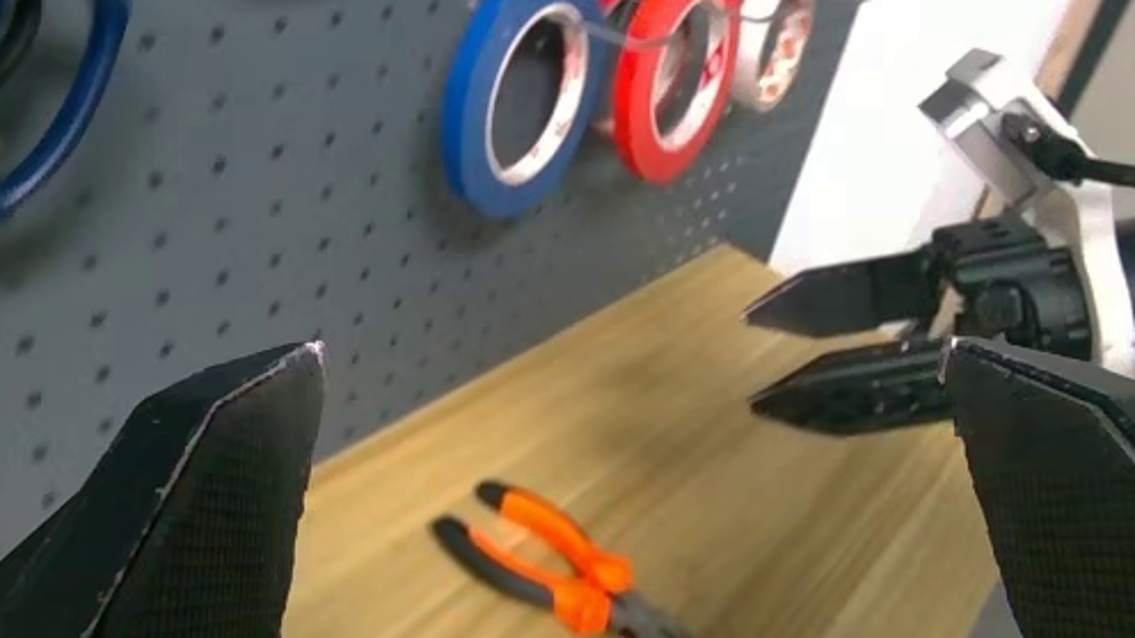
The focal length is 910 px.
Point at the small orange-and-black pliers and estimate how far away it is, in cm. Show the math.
Pixel: (596, 600)
Edges: (576, 633), (618, 556)
Apparent size = sqrt((618 - 576)^2 + (633 - 556)^2) = 88 px
Real size ≈ 4.2 cm
Depth = focal length * real size / apparent size = 910 * 4.2 / 88 = 43.4 cm
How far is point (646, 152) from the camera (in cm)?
46.8
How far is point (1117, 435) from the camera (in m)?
0.074
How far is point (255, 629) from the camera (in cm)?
8.1
